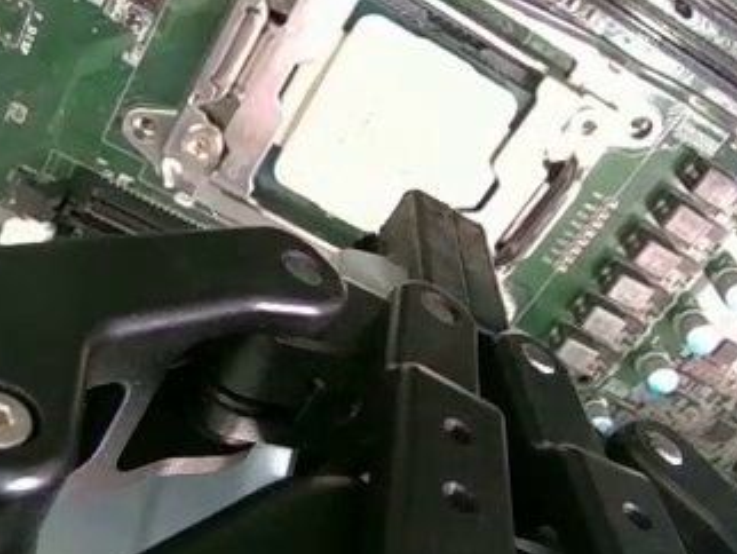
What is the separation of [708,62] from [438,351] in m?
0.117

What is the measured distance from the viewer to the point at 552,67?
19.3cm

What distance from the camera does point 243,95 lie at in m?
0.190

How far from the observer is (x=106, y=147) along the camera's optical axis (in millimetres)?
203

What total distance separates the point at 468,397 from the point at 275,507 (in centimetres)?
2.8

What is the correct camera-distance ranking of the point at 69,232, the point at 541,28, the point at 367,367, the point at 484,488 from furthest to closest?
the point at 69,232 > the point at 541,28 > the point at 367,367 > the point at 484,488

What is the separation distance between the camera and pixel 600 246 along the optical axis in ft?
0.709

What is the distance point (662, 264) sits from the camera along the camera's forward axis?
0.211 m

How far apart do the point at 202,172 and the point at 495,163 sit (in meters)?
0.065

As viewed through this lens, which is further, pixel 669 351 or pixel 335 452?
pixel 669 351

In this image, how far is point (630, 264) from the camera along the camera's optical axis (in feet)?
0.710

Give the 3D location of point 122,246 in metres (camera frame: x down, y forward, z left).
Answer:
(-0.003, 0.099, 0.027)

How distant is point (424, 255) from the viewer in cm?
13.9

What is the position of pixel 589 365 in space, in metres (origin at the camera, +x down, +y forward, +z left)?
(0.022, 0.227, -0.055)

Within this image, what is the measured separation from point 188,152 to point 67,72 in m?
0.031

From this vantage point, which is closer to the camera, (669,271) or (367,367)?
(367,367)

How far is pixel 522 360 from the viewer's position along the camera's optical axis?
0.120 m

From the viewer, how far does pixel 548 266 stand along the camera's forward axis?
0.219m

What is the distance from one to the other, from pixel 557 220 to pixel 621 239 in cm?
1.6

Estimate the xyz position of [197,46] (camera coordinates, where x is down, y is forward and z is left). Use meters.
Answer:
(-0.048, 0.192, 0.036)

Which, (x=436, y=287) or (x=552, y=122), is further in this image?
(x=552, y=122)

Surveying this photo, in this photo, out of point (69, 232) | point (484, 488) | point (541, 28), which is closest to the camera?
point (484, 488)

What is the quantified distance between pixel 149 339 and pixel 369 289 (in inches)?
1.60
